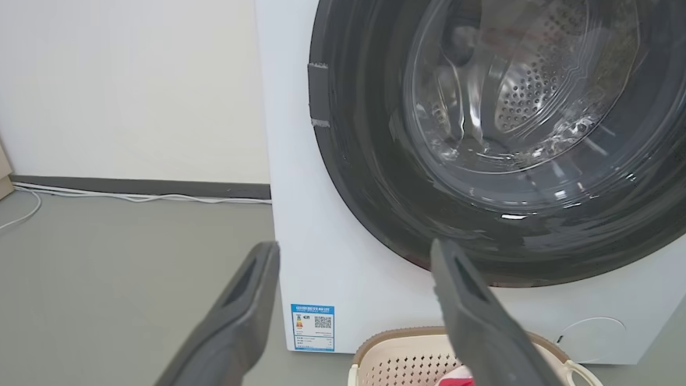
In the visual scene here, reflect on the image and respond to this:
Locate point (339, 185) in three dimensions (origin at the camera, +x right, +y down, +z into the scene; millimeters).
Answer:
(-4, -9, 448)

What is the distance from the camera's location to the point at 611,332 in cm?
58.6

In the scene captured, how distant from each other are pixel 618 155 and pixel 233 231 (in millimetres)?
866

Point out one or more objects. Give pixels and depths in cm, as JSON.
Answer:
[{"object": "basket", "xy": [401, 374], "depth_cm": 54.7}]

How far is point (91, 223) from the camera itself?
105.5cm

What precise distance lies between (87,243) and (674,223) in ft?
3.88

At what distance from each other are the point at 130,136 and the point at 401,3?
992mm

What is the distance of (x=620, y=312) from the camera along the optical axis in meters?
0.56

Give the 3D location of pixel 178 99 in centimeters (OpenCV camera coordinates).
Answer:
(-43.4, -24.7, 104.9)

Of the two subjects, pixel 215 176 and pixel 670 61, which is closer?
pixel 670 61

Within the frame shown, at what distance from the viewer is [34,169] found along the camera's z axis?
45.70 inches

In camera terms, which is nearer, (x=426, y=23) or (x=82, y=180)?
(x=426, y=23)

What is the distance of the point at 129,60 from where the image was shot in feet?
3.27

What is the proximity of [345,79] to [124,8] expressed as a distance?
2.647 feet

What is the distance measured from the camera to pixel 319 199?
1.608ft

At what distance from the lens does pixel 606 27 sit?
410 millimetres

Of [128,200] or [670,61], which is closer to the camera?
[670,61]

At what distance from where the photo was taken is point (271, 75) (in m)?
0.42
